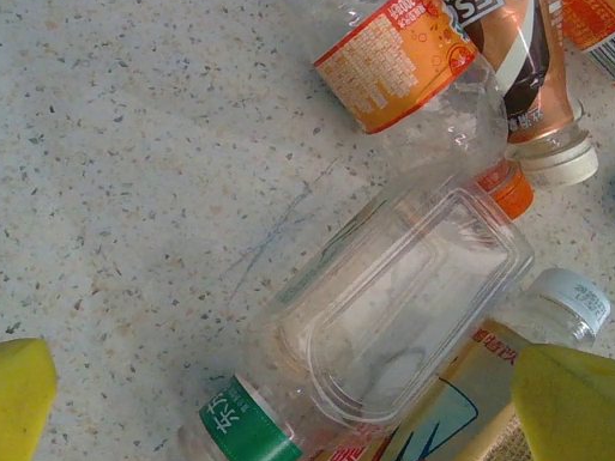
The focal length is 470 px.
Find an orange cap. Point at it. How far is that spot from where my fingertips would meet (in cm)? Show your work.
Where the fingertips would meet: pixel (282, 365), depth ≈ 9.3 cm
Orange cap: pixel (504, 182), depth ≈ 20.7 cm
Forward = object depth − fingertip depth = 20.7 − 9.3 = 11.4 cm
Right of the fingertips ≈ 10.1 cm
Down from the fingertips ≈ -4.0 cm
Distance = √(forward² + right² + down²) = √(11.4² + 10.1² + (-4.0)²) = 15.7 cm
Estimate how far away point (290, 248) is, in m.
0.216
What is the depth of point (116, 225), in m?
0.202
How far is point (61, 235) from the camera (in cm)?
19.7
